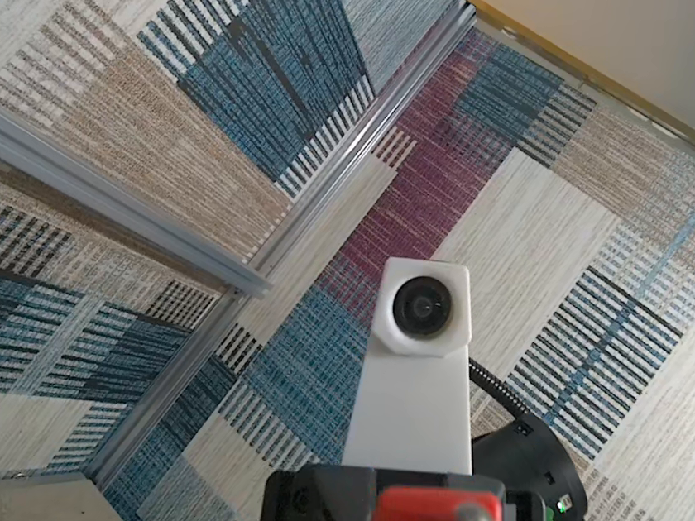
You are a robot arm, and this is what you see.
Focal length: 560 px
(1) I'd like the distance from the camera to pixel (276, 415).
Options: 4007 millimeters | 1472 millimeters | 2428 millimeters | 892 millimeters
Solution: 892 millimeters
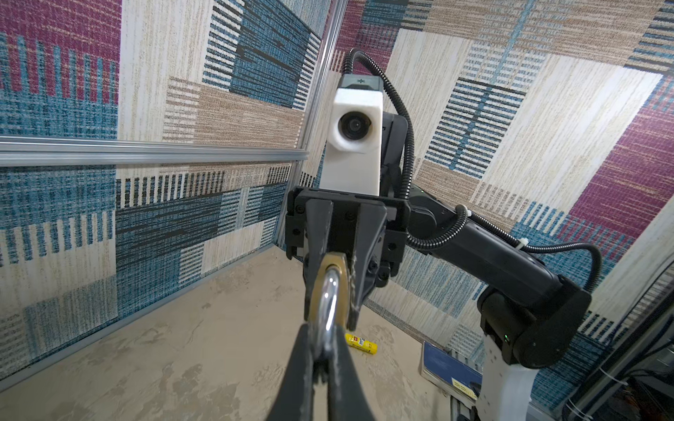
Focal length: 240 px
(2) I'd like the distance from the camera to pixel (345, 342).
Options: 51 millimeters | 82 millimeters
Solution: 82 millimeters
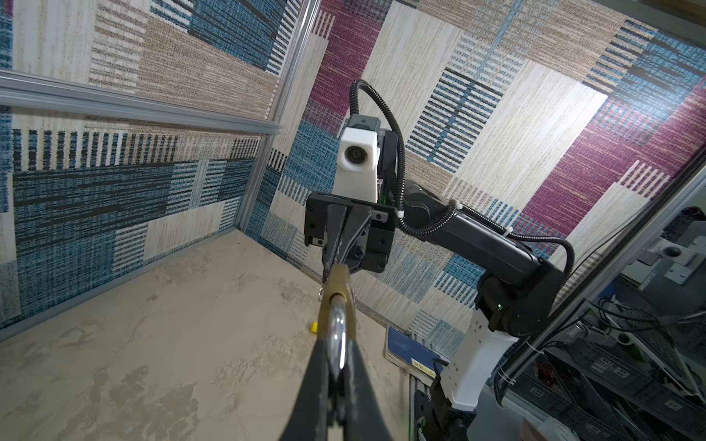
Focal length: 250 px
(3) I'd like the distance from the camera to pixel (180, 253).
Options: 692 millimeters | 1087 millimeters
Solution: 692 millimeters
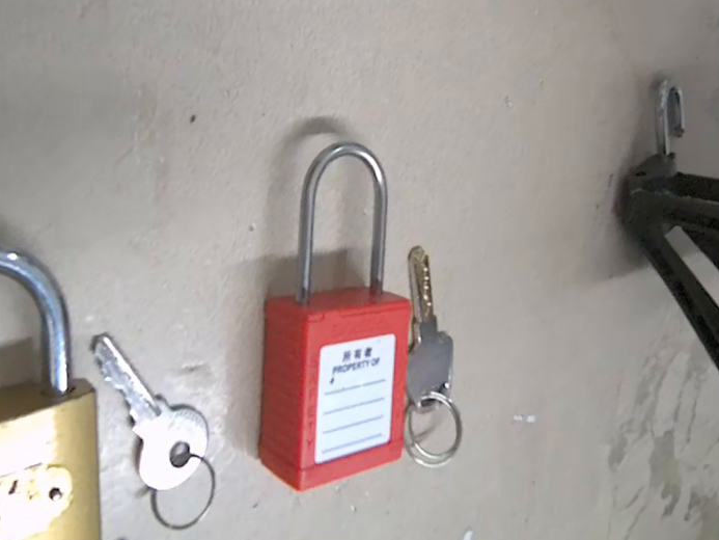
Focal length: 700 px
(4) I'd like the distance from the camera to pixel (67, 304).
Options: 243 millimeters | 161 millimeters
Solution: 161 millimeters
